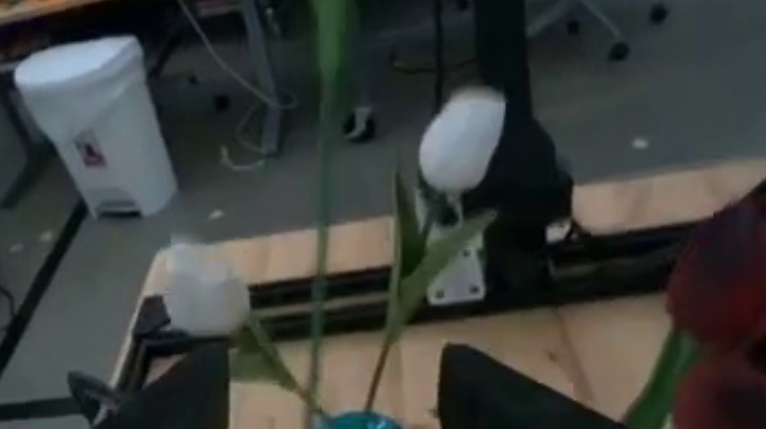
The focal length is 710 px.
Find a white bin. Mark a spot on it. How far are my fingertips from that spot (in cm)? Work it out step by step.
Where the fingertips would meet: pixel (346, 382), depth ~ 11.0 cm
White bin: pixel (79, 79), depth ~ 234.1 cm
Forward = object depth - fingertip depth = 234.1 - 11.0 = 223.1 cm
Right of the fingertips ~ -67.3 cm
Down from the fingertips ~ -61.0 cm
Total distance = sqrt(forward**2 + right**2 + down**2) = sqrt(223.1**2 + (-67.3)**2 + (-61.0)**2) = 240.9 cm
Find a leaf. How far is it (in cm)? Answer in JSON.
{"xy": [447, 248], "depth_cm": 36.3}
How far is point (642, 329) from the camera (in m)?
0.596
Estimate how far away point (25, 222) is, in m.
2.881
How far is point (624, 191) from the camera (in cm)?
74.2
